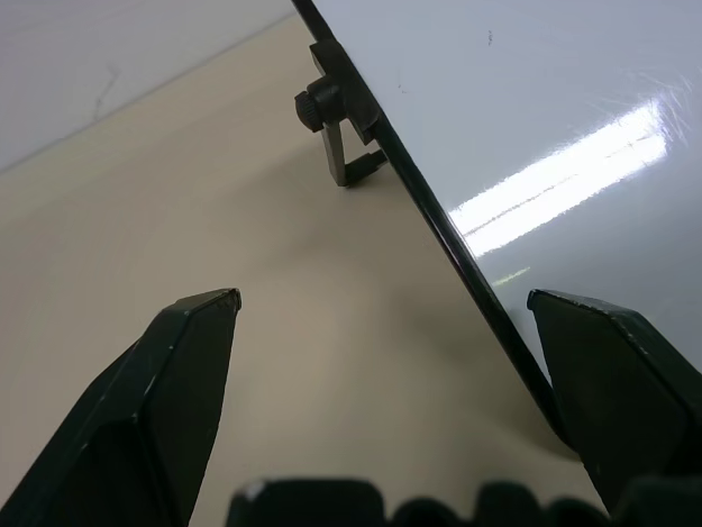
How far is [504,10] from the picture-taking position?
0.13 meters

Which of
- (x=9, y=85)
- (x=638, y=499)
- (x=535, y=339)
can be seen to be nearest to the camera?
(x=638, y=499)

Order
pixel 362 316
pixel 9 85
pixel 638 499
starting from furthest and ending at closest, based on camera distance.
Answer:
1. pixel 9 85
2. pixel 362 316
3. pixel 638 499

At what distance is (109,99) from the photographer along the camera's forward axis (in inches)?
12.57

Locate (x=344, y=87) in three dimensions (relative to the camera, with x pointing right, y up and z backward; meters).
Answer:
(-0.002, 0.051, -0.129)

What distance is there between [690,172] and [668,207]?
0.01 meters

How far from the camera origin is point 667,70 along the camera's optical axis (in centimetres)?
12.2

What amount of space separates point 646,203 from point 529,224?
30 millimetres

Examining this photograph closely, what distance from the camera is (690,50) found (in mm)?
123

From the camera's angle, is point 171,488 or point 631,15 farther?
point 631,15

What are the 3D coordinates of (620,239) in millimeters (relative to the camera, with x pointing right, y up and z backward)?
(70, 6, -114)

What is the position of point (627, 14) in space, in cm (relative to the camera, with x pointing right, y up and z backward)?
(8.0, 7.2, -12.7)

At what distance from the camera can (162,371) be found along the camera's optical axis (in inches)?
2.58

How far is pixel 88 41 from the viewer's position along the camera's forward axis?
302 mm

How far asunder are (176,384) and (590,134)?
12.0 centimetres

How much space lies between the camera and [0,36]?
11.11 inches

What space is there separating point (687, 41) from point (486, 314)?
0.316 feet

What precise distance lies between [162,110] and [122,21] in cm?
6.7

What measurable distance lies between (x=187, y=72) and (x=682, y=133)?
0.999 feet

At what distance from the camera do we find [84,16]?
295 mm

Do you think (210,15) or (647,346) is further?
(210,15)

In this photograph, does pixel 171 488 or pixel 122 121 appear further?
pixel 122 121

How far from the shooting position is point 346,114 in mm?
131
